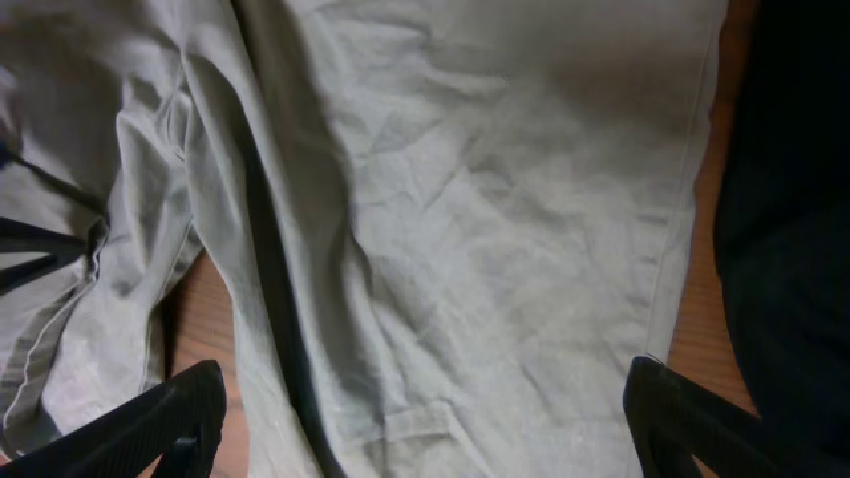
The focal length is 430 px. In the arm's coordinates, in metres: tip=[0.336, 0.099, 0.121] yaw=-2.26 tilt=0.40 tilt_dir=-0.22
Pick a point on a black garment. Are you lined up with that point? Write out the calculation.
Black garment: pixel (784, 207)
Spot straight below the gripper: (469, 287)
Error right in the image ≈ 0.138 m
Error up in the image ≈ 0.041 m
Image right, in the arm's axes = (cos(yaw), sin(yaw)) = (cos(-2.26), sin(-2.26)) = (-0.636, -0.772)
Image up, in the arm's axes = (-sin(yaw), cos(yaw)) = (0.772, -0.636)
Move = error right · image right + error up · image up = 0.138 · (-0.636, -0.772) + 0.041 · (0.772, -0.636) = (-0.056, -0.133) m
New position = tip + move = (0.336, 0.099) + (-0.056, -0.133) = (0.280, -0.034) m
Length of the move = √((-0.056)² + (-0.133)²) = 0.144 m
Lined up (within 0.02 m)? 0.144 ≥ 0.02, so no
